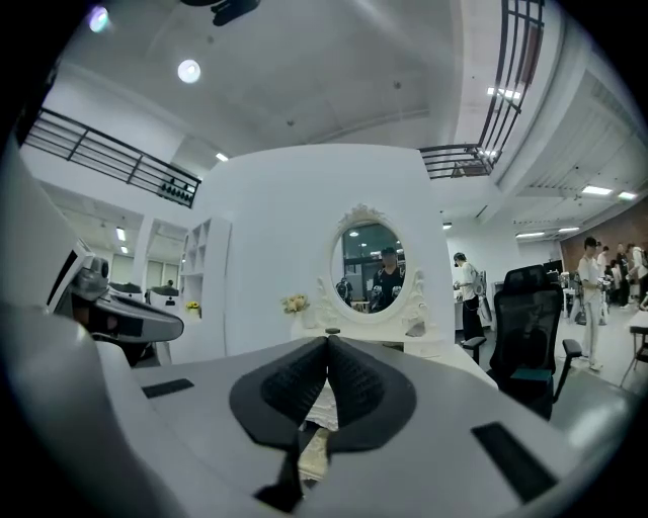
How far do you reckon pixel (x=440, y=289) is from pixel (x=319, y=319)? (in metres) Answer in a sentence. That's roughly 0.73m.
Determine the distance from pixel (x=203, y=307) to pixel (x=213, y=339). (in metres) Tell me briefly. Looks like 0.37m.
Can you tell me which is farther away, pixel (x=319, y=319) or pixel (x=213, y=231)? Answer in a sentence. That would be pixel (x=213, y=231).
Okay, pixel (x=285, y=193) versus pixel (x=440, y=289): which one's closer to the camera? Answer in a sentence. Pixel (x=440, y=289) is nearer.
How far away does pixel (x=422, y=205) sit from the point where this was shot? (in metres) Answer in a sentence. Its depth is about 0.83m.
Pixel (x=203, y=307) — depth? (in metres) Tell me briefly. Close to 1.29m.
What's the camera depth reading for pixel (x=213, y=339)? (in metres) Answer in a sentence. It's 1.32m away.
